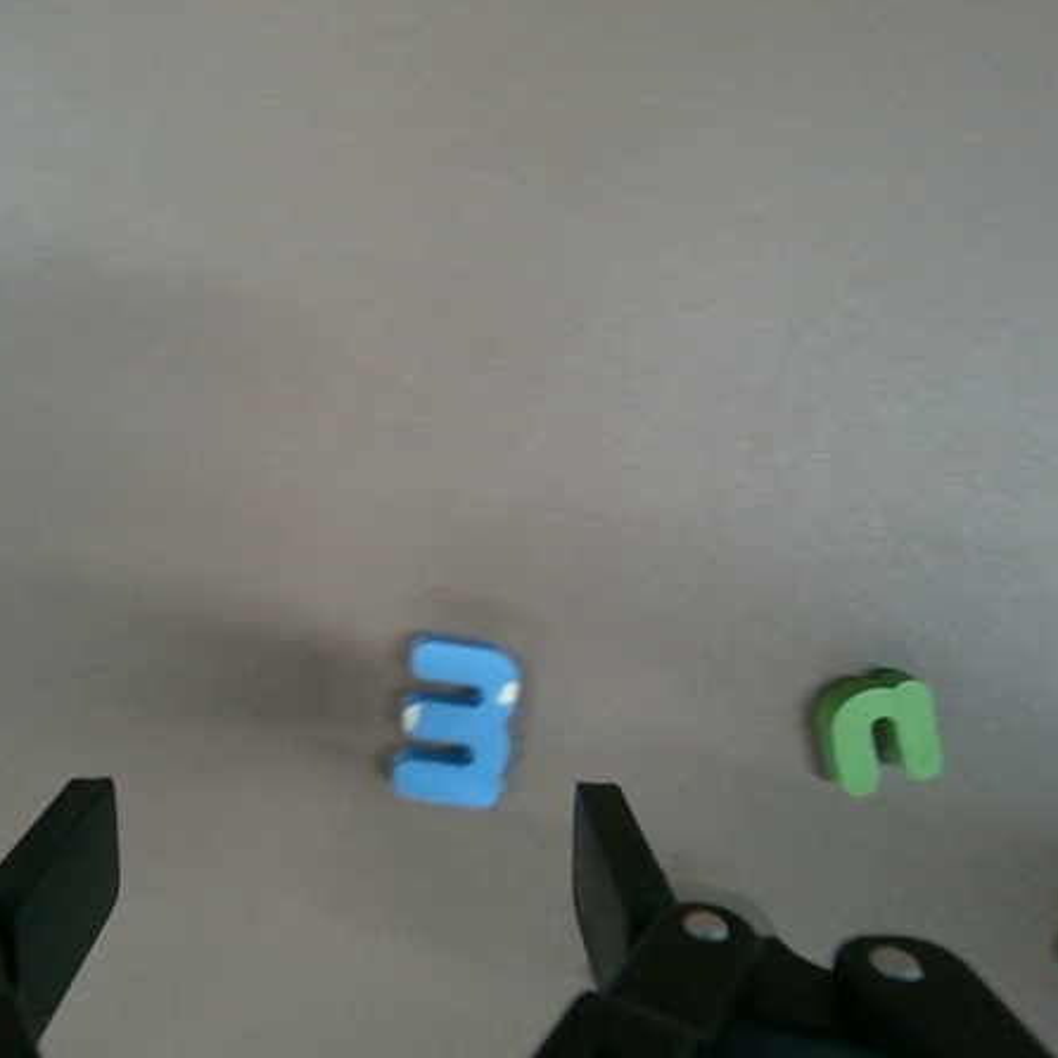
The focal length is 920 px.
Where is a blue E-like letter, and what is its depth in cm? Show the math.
Location: (459, 724)
Endpoints: (444, 805), (469, 641)
Size in the image = sqrt((469 - 444)**2 + (805 - 641)**2) = 166 px
Physical size ~ 3.8 cm
Depth = focal length * physical size / size in the image = 920 * 3.8 / 166 = 21.1 cm
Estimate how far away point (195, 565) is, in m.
0.203
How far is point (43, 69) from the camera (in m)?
0.188
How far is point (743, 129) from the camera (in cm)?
19.2
